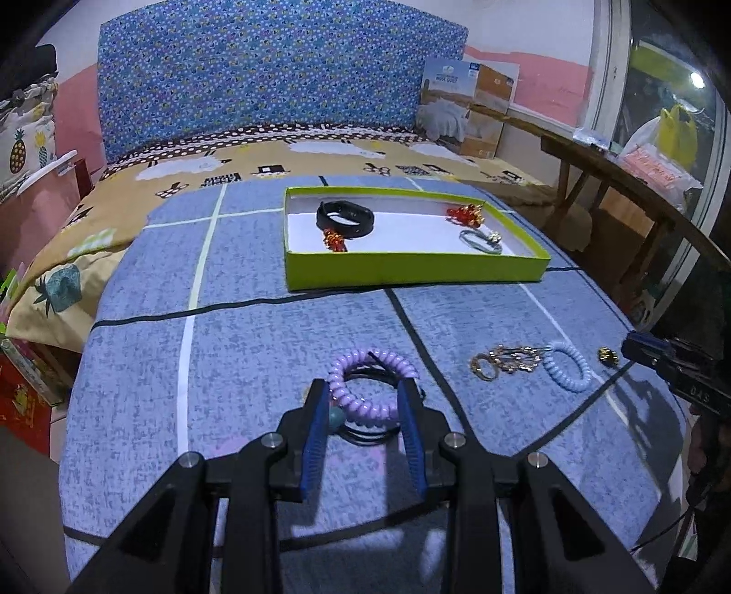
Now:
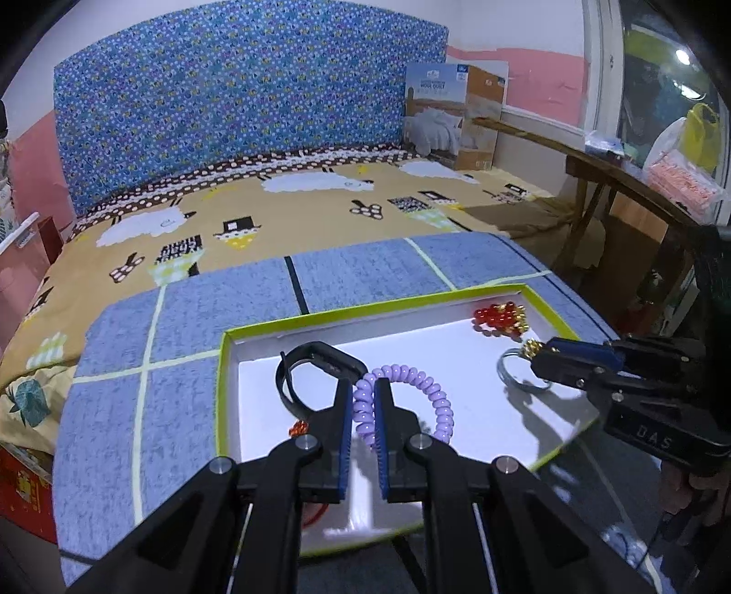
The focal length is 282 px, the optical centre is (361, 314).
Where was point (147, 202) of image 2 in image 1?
[182, 152]
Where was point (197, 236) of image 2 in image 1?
[236, 173]
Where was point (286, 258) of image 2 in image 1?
[320, 177]
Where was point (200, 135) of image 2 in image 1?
[233, 101]
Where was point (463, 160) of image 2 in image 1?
[467, 146]
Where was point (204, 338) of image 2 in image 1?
[262, 204]
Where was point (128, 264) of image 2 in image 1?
[173, 188]
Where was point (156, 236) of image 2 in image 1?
[197, 173]
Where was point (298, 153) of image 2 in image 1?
[320, 126]
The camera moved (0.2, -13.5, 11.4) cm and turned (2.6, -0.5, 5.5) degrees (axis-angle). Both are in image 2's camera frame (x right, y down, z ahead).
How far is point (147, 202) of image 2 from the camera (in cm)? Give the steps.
Match in image 1: (182, 152)
Lens distortion: too large to triangulate
Estimated depth ≈ 71.9 cm
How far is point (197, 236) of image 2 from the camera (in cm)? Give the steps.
Match in image 1: (236, 173)
Lens distortion: too large to triangulate
Estimated depth ≈ 51.1 cm
